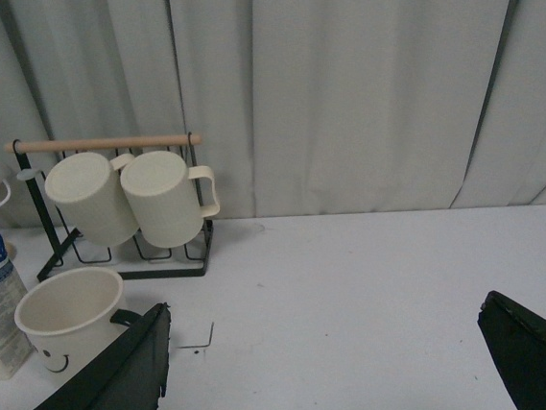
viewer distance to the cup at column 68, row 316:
39 centimetres
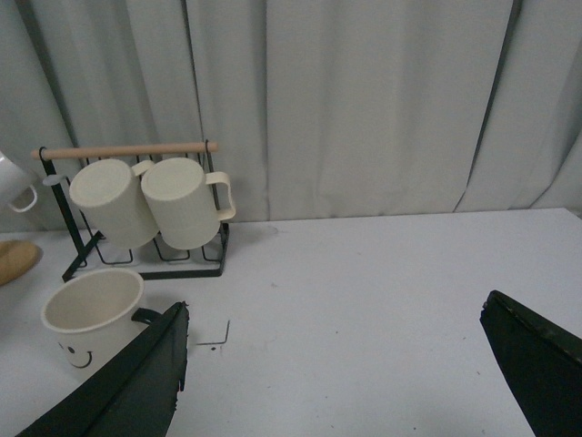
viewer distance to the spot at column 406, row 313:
45 centimetres
